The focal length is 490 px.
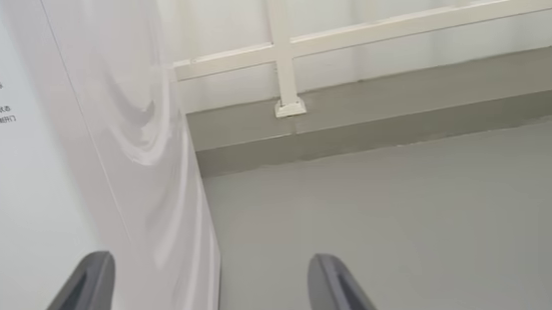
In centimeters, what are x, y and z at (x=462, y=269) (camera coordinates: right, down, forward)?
(28.4, 17.9, 79.0)

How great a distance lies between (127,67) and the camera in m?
0.475

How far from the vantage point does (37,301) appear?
0.343 meters

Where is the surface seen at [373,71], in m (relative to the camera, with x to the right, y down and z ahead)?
(0.245, -0.209, 1.375)

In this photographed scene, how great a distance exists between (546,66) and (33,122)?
126.6 cm

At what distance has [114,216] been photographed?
1.186 ft

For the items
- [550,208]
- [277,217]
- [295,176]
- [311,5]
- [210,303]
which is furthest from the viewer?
[311,5]

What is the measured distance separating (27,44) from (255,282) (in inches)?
24.79

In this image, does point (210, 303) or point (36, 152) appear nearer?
point (36, 152)

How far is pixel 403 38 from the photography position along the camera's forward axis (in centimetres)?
134.3

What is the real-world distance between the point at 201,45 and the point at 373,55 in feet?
1.432

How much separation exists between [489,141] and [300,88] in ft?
1.571

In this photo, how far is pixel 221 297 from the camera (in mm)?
809

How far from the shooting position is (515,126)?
117.7 cm

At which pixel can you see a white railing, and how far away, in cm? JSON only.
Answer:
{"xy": [458, 18], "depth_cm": 126.0}

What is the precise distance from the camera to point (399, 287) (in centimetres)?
77.0

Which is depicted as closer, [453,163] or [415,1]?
[453,163]

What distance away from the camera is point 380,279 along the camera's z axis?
0.792 meters
